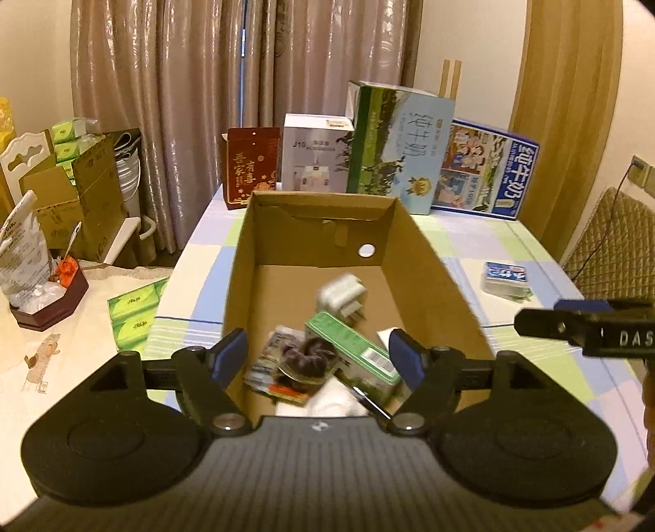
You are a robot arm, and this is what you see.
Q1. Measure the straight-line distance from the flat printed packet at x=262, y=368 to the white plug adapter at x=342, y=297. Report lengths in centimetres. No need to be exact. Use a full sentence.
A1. In the real scene, the flat printed packet at x=262, y=368 and the white plug adapter at x=342, y=297 are separated by 12 centimeters, point to point.

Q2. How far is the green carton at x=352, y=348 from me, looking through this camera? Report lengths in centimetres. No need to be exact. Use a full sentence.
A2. From the lens, the green carton at x=352, y=348 is about 30 centimeters away.

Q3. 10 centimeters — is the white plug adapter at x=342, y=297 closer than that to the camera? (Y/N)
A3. N

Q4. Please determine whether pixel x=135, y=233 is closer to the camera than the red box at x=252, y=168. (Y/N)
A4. N

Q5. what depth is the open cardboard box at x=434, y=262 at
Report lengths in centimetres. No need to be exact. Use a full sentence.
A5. In this image, the depth of the open cardboard box at x=434, y=262 is roughly 32 centimeters.

